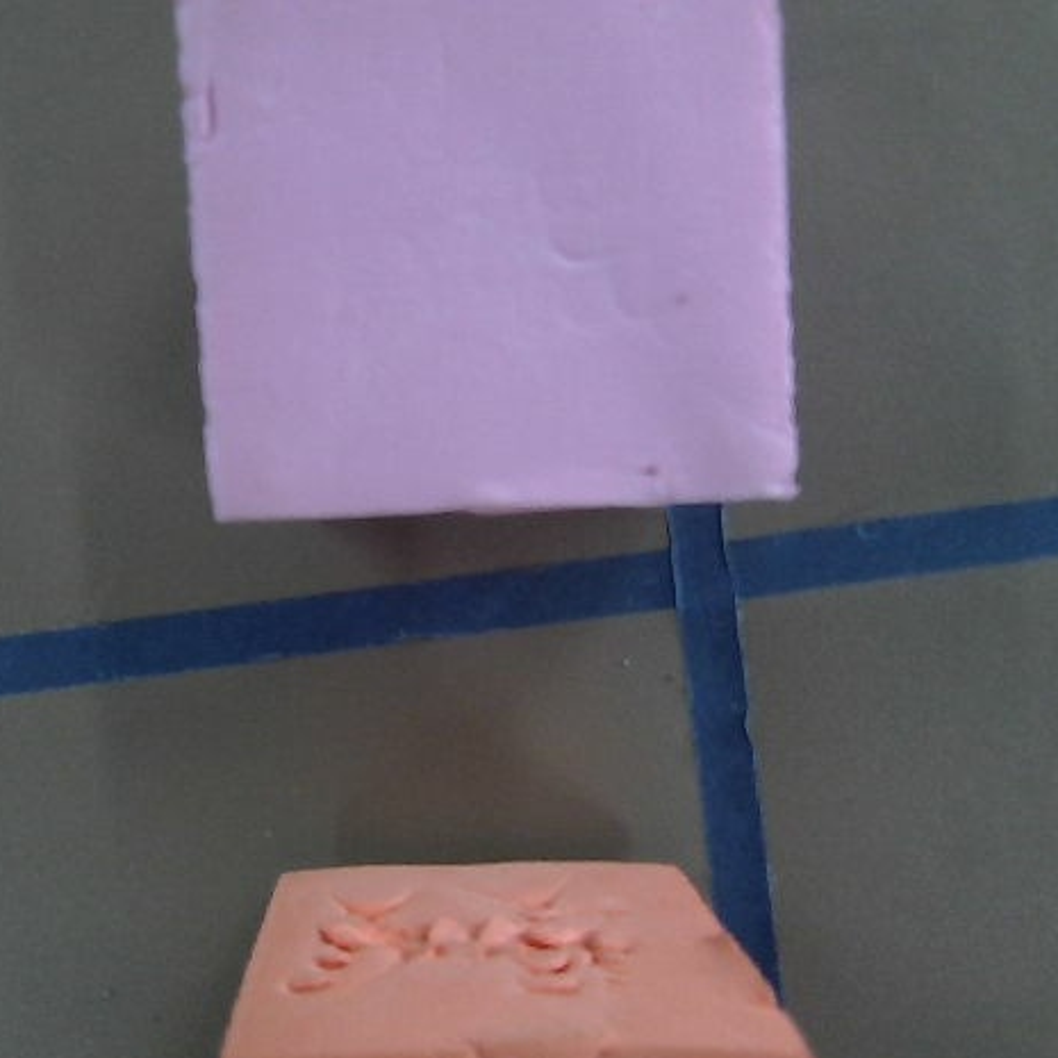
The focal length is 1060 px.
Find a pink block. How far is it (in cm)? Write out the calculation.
Pixel: (490, 253)
Edge pixels: (191, 262), (789, 241)
Size in pixels = sqrt((789 - 191)^2 + (262 - 241)^2) = 598 px
Real size ≈ 6.3 cm
Distance from the camera = focal length * real size / size in pixels = 1060 * 6.3 / 598 = 11.2 cm
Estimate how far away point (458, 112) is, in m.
0.111
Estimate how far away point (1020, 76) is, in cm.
16.7
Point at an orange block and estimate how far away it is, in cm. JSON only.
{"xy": [513, 1002], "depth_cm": 12.2}
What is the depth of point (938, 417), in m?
0.170
